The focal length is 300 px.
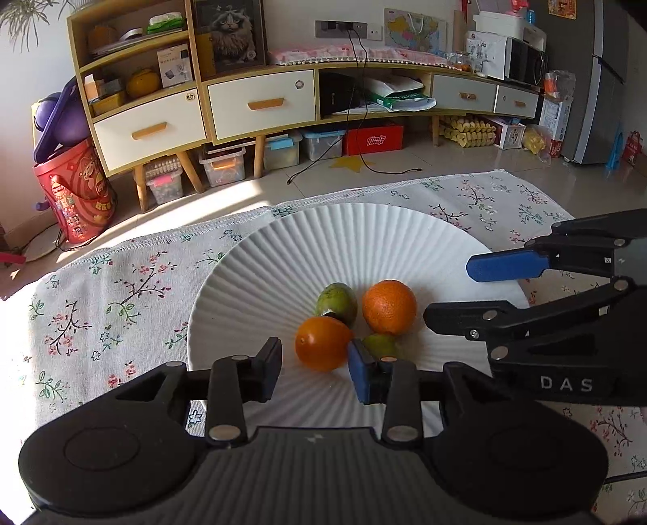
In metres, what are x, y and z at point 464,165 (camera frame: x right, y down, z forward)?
(0.668, -0.495, 1.166)

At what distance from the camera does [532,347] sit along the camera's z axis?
0.264ft

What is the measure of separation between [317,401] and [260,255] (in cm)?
11.0

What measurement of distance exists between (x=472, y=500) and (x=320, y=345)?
12.4 cm

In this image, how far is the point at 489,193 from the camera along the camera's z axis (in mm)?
353

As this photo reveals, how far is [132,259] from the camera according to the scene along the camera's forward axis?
25.4cm

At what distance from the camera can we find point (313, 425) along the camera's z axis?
0.137m

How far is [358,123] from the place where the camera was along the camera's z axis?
1110 millimetres

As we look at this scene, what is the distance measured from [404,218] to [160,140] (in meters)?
0.903

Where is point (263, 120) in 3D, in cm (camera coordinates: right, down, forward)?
(-17.5, -52.9, 91.5)

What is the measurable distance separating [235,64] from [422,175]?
0.851m

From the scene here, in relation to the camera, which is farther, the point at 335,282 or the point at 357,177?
the point at 357,177

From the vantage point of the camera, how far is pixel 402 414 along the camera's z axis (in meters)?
0.067

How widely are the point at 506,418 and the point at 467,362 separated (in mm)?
111

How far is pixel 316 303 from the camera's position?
0.633 feet

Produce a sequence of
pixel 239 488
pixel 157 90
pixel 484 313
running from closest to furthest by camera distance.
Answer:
pixel 239 488
pixel 484 313
pixel 157 90

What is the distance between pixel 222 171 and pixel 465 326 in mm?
1063

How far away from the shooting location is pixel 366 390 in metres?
0.100

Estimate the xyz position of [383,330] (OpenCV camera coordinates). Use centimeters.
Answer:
(4.1, 3.2, 17.3)

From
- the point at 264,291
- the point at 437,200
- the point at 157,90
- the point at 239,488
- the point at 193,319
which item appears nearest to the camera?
the point at 239,488

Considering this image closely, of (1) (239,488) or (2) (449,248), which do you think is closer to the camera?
(1) (239,488)

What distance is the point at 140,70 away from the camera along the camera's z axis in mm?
737

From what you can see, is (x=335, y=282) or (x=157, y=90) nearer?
(x=335, y=282)
